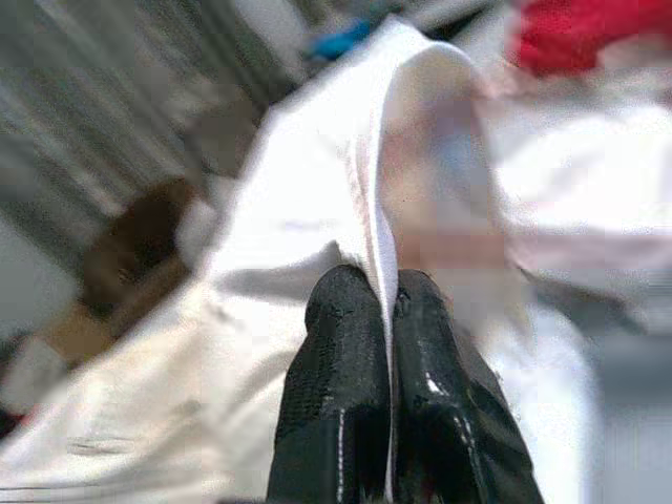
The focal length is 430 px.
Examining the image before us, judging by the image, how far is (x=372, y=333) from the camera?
0.068 meters

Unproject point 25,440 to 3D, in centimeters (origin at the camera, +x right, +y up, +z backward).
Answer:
(-19.4, -11.6, -26.3)

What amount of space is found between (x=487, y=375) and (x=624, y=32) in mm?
482

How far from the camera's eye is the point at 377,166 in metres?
0.086

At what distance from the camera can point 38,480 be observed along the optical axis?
0.787 ft

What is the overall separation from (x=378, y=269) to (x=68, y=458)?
27.5 centimetres

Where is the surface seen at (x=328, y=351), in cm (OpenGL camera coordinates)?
(-0.2, -1.5, -6.6)

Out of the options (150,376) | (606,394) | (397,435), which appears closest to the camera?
(397,435)

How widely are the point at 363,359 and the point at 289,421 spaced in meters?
0.014

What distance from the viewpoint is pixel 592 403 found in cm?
22.4

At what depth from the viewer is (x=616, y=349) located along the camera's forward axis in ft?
0.785

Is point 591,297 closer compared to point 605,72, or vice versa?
point 591,297

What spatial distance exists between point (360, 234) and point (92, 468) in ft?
0.847

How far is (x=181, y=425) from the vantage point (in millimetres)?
281

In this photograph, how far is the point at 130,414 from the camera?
288 mm

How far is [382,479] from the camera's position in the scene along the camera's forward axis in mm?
63

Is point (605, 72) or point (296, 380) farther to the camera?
point (605, 72)

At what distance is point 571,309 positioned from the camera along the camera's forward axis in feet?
0.895

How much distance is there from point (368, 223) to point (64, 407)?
0.302 metres

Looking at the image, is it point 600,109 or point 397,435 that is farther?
point 600,109

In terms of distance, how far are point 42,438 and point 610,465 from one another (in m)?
0.322

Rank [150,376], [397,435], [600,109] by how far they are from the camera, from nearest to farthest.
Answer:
[397,435] → [150,376] → [600,109]

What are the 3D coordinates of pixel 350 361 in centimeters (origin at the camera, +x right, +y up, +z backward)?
(0.2, -1.6, -6.4)
